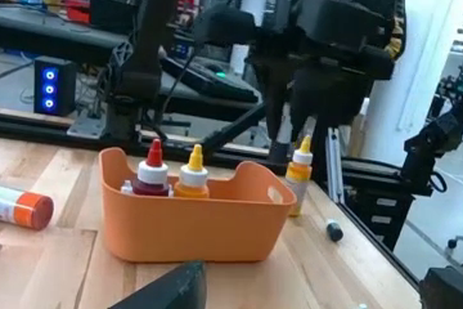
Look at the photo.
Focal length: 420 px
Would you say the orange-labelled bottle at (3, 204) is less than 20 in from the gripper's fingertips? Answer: Yes.
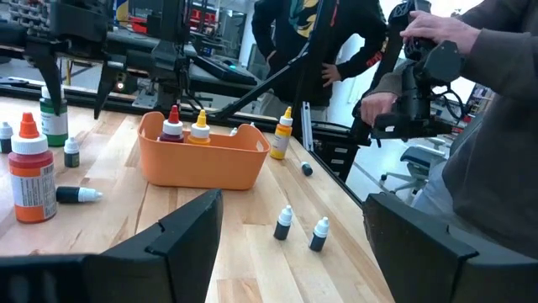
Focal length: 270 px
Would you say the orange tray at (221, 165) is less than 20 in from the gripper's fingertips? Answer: Yes.
